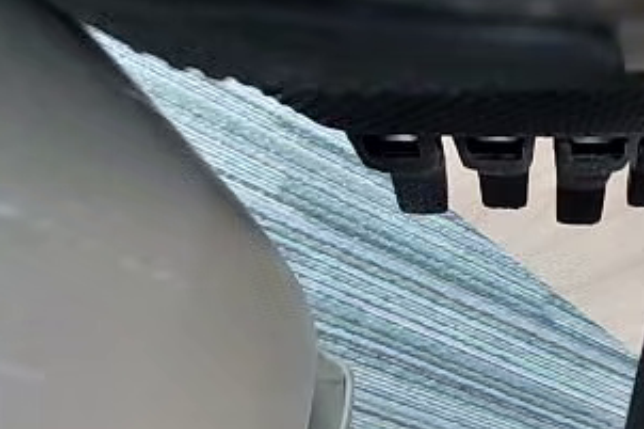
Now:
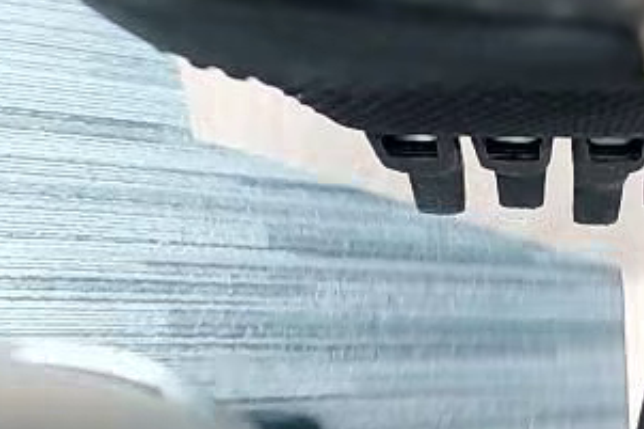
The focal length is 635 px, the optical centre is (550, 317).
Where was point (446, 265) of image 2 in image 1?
[457, 288]
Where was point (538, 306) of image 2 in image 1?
[539, 367]
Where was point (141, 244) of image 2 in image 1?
hidden
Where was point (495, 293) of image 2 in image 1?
[498, 336]
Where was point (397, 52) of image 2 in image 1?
on the gripper
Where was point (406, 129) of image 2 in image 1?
on the gripper
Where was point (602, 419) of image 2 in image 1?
out of view
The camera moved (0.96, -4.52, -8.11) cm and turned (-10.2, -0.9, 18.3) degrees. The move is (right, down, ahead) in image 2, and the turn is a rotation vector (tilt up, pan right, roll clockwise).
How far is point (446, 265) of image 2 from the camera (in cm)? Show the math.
Match in image 1: (457, 288)
Lens distortion: small
With the camera's turn undone = (457, 288) rotated by (10.2, 0.9, -18.3) degrees = (443, 205)
Parallax in y = 205 - 265 = -60 px
Pixels from centre = 205 - 317 = -112 px
Depth = (focal length * move down - pixels from centre * move ahead) / parallax = (635 * (-4.52) - (-112) * (-8.11)) / (-60) = (-2870.2 - 908.32) / (-60) = -3778.52 / (-60) = 63.0 cm
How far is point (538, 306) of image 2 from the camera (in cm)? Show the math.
Match in image 1: (539, 367)
Lens distortion: small
With the camera's turn undone = (539, 367) rotated by (10.2, 0.9, -18.3) degrees = (547, 255)
Parallax in y = 255 - 306 = -51 px
Pixels from centre = 255 - 317 = -62 px
Depth = (focal length * move down - pixels from centre * move ahead) / parallax = (635 * (-4.52) - (-62) * (-8.11)) / (-51) = (-2870.2 - 502.82) / (-51) = -3373.02 / (-51) = 66.1 cm
